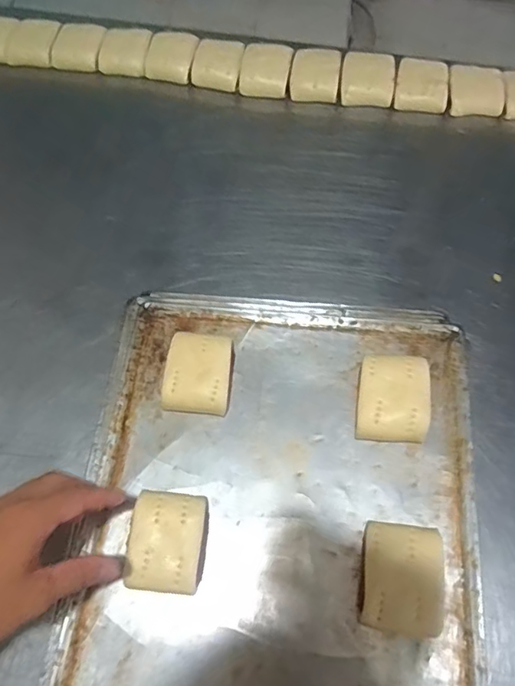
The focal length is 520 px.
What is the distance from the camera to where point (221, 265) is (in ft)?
2.004

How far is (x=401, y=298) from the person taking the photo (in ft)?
1.914

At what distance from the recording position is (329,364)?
50.8 centimetres

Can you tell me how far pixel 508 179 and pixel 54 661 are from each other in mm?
704

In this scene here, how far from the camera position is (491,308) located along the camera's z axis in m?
0.568

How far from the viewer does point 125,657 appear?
0.414 meters

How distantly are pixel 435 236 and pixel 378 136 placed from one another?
0.169 m

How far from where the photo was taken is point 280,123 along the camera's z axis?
27.34 inches

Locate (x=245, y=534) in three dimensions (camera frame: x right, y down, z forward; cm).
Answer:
(-1.0, 16.5, 45.2)

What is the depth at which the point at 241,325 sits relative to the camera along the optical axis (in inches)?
20.98

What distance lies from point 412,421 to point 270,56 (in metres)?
0.533

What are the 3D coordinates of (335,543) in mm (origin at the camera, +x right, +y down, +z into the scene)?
(66, 170, 445)

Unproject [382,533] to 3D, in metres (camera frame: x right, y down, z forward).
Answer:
(0.101, 0.153, 0.421)

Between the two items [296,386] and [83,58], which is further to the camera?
[83,58]

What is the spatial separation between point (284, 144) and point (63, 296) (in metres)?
0.335

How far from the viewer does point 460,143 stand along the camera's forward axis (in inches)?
26.48

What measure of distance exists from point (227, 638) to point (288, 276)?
0.370 meters

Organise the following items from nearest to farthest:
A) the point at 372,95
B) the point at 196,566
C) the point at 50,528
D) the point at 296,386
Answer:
the point at 50,528, the point at 196,566, the point at 296,386, the point at 372,95

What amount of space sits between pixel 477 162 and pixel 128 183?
0.440m

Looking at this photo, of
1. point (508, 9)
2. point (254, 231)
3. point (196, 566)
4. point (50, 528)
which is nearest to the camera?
point (50, 528)

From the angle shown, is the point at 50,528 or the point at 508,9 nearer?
the point at 50,528

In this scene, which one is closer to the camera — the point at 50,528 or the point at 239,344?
the point at 50,528

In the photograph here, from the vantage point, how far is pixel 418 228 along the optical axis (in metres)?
0.614
